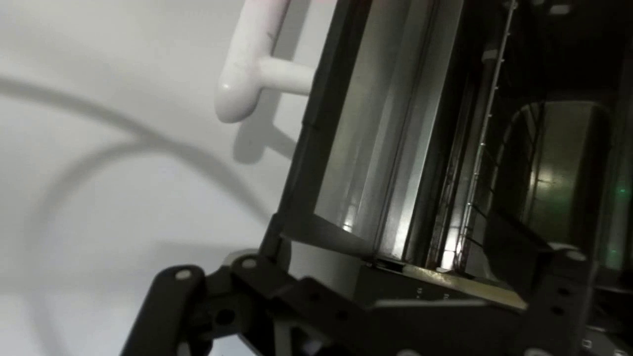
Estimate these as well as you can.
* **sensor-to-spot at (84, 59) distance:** 15cm
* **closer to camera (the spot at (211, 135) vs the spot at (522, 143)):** the spot at (211, 135)
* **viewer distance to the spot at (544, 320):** 8cm
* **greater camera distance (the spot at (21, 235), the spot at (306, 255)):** the spot at (306, 255)
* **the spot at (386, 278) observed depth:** 27cm
